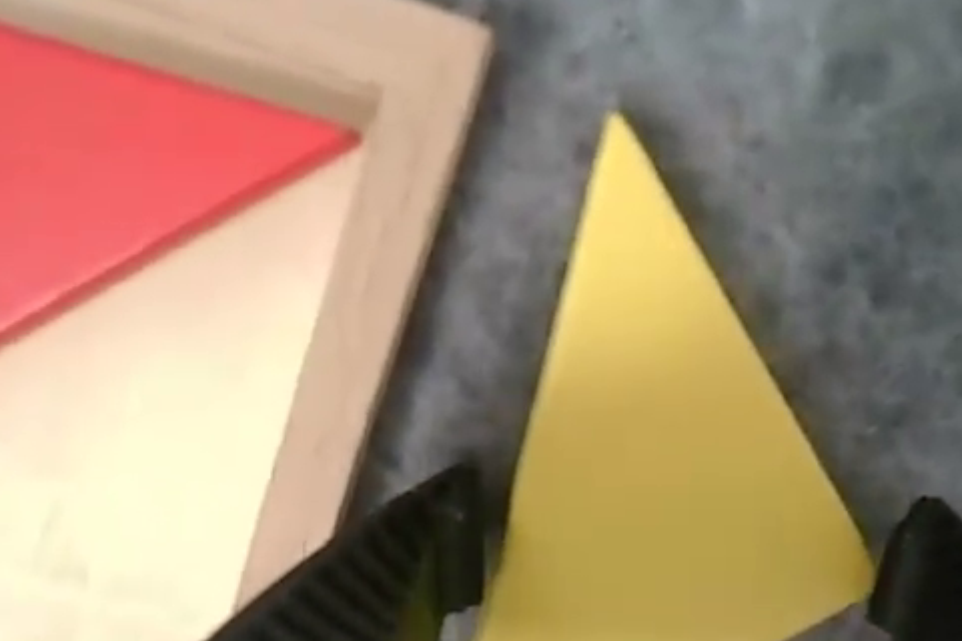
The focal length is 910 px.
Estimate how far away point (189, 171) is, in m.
0.105
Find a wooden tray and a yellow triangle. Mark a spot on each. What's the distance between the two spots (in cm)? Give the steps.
Wooden tray: at (97, 489), depth ~ 12.2 cm
Yellow triangle: at (684, 535), depth ~ 11.8 cm
Difference across the image ~ 7.8 cm
Depth difference = 12.2 - 11.8 = 0.4 cm
Total distance = sqrt(difference across the image**2 + depth difference**2) = sqrt(7.8**2 + 0.4**2) = 7.8 cm
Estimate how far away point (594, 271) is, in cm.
11.2
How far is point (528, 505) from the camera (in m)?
0.119
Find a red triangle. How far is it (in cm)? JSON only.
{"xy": [49, 161], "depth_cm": 10.6}
